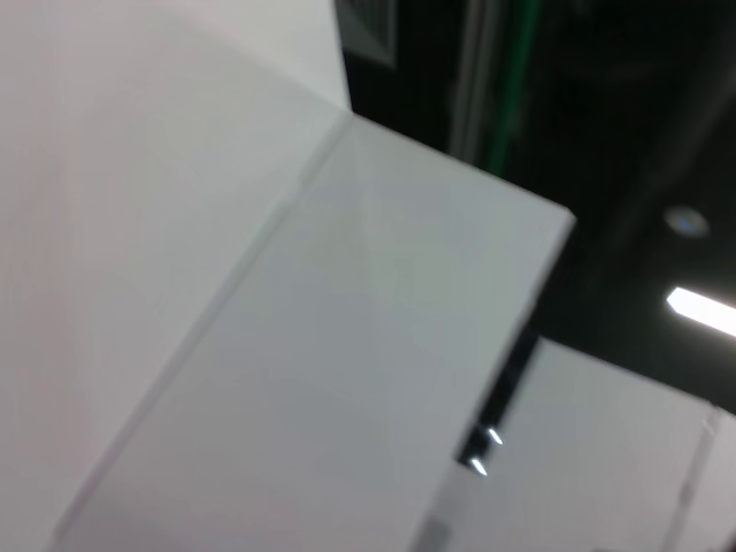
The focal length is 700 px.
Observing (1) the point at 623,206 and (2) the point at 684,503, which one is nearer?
(2) the point at 684,503

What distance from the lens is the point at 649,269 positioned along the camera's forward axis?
369.6 cm

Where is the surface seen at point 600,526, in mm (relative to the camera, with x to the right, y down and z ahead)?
(461, 474, 1355)

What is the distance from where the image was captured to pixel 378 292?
0.996m

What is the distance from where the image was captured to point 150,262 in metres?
0.809

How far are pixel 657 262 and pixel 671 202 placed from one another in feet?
1.440

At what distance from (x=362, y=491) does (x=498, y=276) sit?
35.6 cm

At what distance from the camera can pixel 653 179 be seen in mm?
2810

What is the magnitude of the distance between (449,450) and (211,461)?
0.306m

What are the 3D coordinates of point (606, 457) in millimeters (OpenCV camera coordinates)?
(492, 356, 1413)

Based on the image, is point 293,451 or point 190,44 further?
point 293,451

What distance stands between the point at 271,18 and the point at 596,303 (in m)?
3.601

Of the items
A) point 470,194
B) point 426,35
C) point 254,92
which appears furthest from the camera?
point 426,35

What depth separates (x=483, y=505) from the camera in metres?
1.399

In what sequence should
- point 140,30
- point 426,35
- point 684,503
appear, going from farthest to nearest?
point 426,35 → point 684,503 → point 140,30

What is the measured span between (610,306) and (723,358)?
663mm

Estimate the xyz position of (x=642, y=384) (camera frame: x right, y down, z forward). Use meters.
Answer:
(0.589, 0.221, 1.477)

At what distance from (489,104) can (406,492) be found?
7.821 feet

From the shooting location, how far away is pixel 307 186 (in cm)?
106.1

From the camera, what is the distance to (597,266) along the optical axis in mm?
3784

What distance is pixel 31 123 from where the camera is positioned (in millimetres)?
569

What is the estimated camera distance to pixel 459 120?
3050 millimetres

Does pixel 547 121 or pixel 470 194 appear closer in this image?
pixel 470 194
